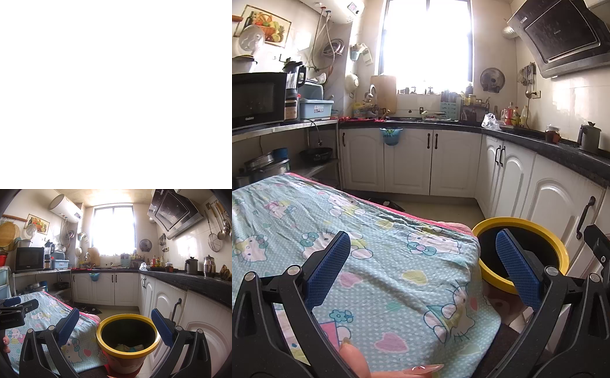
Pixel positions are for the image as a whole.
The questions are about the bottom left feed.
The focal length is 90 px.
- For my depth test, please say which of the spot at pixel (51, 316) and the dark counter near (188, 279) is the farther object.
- The spot at pixel (51, 316).
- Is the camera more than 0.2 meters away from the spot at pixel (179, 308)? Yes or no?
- Yes.
